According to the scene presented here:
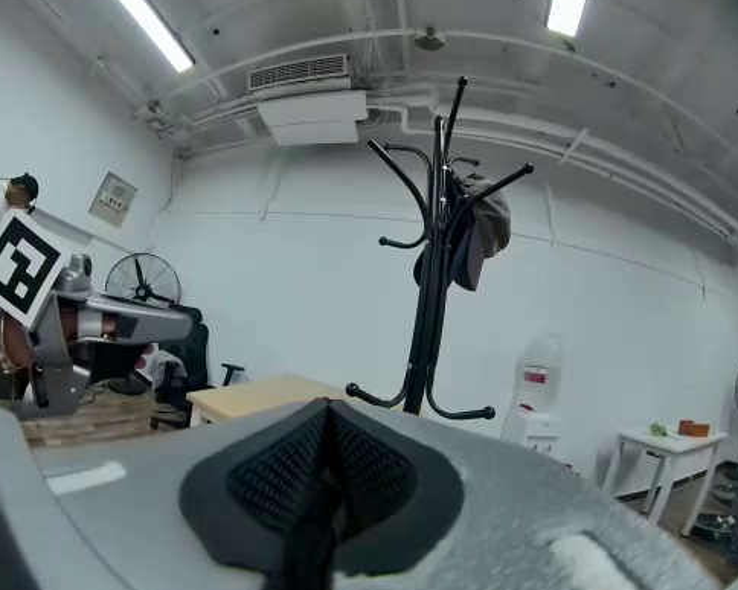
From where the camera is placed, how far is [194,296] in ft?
6.10

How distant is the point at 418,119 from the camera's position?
5.142ft

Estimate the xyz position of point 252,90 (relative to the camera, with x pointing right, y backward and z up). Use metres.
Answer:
(-0.876, -1.317, 1.664)

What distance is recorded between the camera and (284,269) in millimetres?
1823

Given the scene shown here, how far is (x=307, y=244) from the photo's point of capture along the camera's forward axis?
1.85 meters

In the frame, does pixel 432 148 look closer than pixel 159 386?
No

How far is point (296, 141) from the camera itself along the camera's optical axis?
1.86 metres

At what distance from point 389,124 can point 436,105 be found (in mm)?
720

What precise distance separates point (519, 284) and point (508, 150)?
129.7 cm

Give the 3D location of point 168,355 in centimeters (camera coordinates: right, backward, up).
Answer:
(-119.8, -105.9, -38.9)

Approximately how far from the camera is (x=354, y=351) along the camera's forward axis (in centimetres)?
163.8

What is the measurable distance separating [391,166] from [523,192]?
195.8 cm

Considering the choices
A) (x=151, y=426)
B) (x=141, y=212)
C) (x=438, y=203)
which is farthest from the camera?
(x=141, y=212)

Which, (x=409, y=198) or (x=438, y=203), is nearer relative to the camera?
(x=438, y=203)

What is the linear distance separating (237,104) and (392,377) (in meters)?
2.86

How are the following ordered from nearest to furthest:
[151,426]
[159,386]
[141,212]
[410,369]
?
[410,369], [159,386], [151,426], [141,212]

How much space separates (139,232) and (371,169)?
287.9cm

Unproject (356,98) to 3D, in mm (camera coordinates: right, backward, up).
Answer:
(-46, -1401, 1465)

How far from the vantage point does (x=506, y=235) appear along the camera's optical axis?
0.47 meters

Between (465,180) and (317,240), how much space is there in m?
1.53

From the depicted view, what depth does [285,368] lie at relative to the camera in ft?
5.41

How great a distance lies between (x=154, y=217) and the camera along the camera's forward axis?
2117 mm
